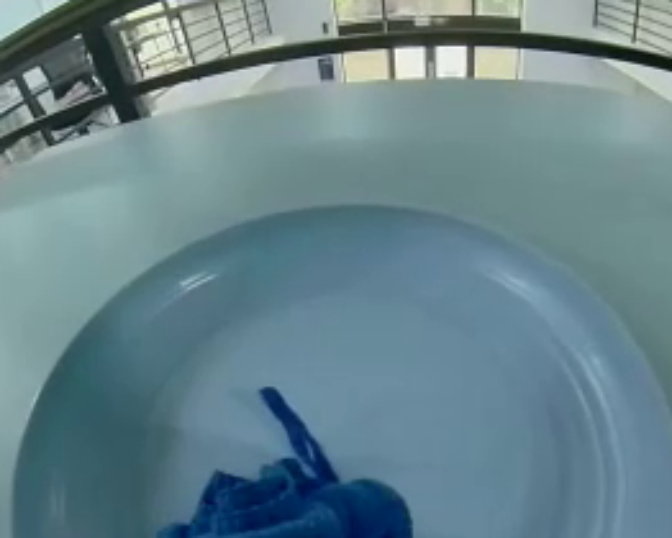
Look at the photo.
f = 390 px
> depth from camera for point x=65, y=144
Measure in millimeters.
658 mm
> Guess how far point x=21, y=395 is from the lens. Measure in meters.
0.172 m
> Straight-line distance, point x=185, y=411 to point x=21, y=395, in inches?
4.7 in
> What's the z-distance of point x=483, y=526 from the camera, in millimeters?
114 mm
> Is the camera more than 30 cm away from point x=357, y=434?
no
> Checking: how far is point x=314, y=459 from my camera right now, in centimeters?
13.6 cm
